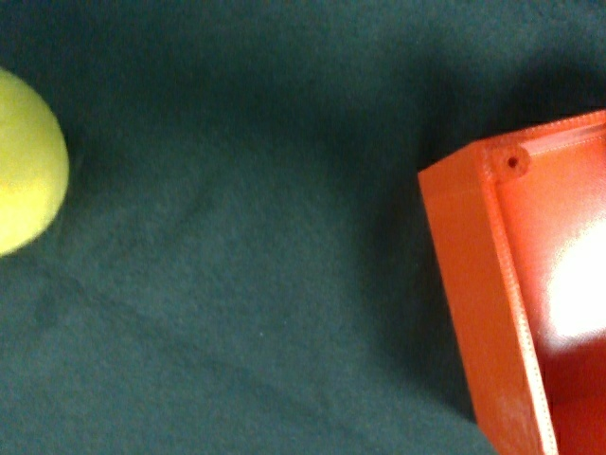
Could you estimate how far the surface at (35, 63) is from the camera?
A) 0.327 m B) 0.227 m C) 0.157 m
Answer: B
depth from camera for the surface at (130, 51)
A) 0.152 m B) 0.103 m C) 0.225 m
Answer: C
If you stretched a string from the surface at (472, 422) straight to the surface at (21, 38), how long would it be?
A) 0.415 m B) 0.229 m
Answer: B
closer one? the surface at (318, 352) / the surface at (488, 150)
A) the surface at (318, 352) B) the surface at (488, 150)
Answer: B
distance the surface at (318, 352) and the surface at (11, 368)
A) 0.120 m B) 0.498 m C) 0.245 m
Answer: A
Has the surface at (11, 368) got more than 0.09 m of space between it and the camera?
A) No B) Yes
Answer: B
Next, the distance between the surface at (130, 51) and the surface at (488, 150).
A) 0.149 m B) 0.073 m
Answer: A
